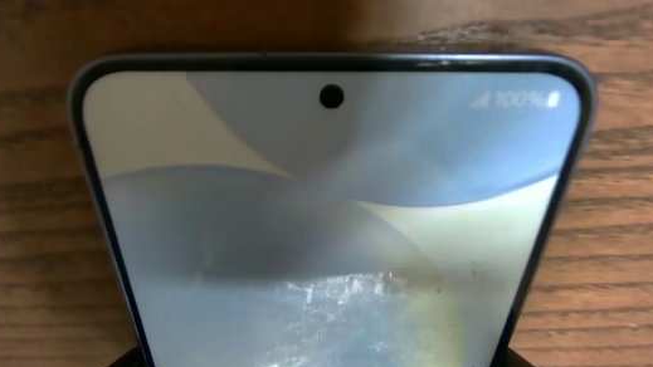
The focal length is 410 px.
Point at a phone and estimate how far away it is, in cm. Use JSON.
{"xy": [327, 187], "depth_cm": 6.5}
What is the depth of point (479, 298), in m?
0.08
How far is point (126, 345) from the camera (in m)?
0.10
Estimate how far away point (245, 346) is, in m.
0.08
